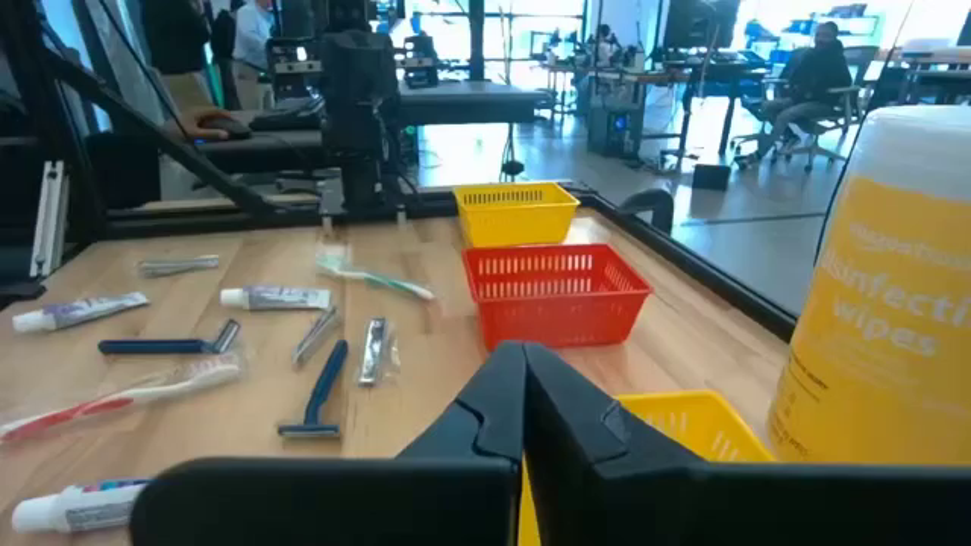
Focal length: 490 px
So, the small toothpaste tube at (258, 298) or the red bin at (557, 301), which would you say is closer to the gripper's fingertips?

red bin

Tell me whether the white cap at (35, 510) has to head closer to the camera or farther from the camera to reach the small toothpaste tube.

farther

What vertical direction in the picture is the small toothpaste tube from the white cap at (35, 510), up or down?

up

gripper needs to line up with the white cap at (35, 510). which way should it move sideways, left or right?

left

